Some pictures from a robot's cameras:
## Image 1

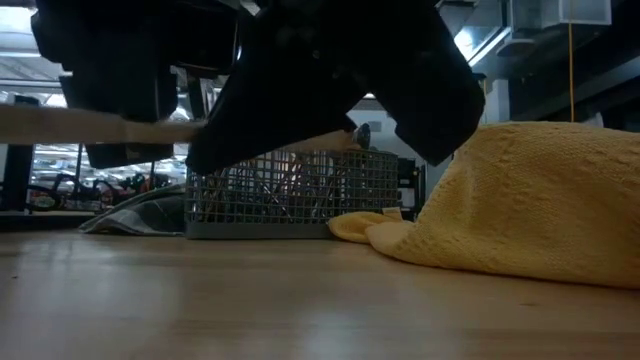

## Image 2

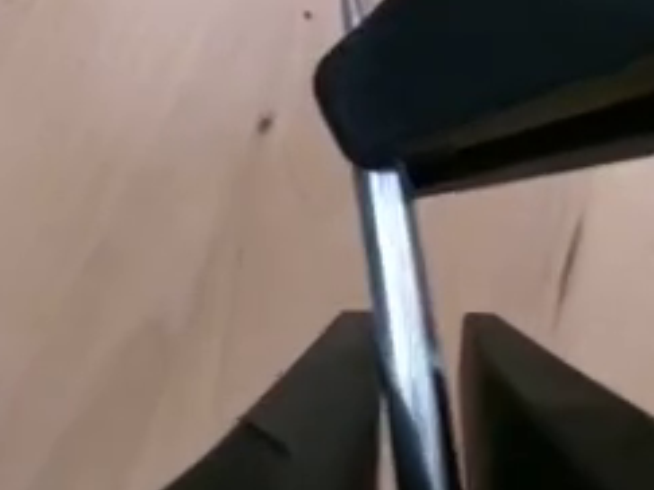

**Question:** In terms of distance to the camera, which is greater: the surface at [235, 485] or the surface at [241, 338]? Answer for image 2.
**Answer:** the surface at [241, 338]

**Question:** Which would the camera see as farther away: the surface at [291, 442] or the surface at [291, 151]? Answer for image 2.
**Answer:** the surface at [291, 151]

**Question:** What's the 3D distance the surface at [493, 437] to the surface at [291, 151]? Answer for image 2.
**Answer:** 104mm

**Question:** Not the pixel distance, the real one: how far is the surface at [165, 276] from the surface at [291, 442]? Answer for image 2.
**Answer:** 89mm

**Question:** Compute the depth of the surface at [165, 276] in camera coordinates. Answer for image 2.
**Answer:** 156mm

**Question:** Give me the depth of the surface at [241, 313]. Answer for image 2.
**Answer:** 163mm

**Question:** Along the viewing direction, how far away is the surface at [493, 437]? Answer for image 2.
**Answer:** 83mm

